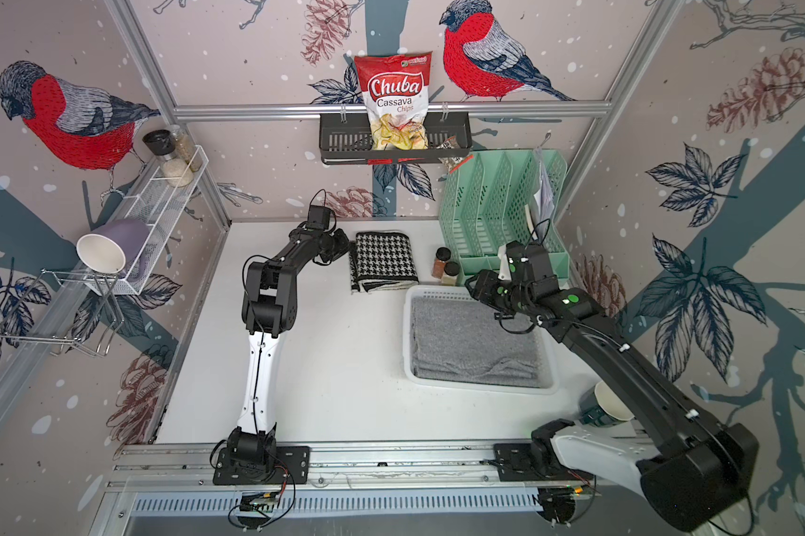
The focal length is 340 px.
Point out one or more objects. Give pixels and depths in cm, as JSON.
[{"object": "white plastic basket", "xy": [409, 364], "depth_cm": 80.5}, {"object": "purple cup", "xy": [110, 248], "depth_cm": 61.9}, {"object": "black lid spice jar", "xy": [177, 172], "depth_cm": 84.5}, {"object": "glass jar on shelf", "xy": [184, 144], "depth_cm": 86.2}, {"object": "wire cup holder", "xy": [79, 310], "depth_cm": 68.0}, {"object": "Chuba cassava chips bag", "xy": [397, 117], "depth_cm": 86.6}]
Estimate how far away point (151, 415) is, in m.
0.869
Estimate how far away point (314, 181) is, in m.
1.177
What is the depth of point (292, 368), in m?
0.869
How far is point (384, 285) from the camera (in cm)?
102.8
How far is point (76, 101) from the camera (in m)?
0.679
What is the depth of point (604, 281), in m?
1.012
